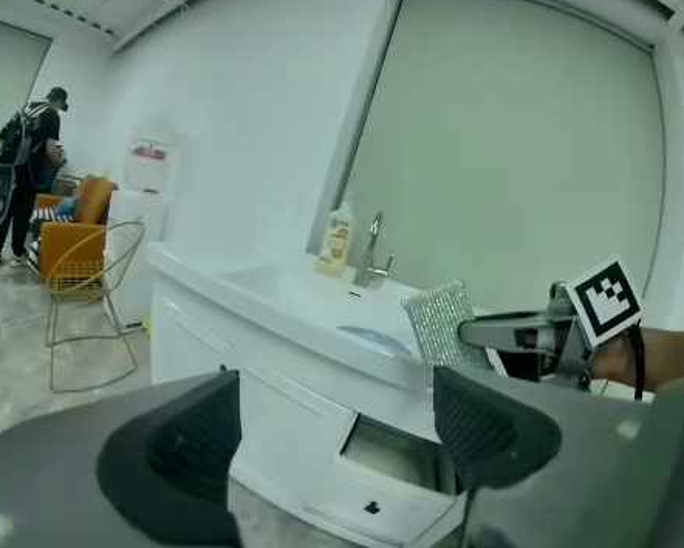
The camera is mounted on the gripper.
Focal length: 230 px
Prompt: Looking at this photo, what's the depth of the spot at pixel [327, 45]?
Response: About 78.1 centimetres

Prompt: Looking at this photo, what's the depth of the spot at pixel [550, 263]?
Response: About 68.3 centimetres

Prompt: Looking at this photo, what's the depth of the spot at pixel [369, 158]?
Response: About 89.4 centimetres

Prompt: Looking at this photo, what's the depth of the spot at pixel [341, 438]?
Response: About 42.3 centimetres

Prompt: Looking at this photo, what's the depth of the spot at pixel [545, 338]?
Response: About 19.4 centimetres

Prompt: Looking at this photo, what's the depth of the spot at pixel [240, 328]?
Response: About 45.8 centimetres

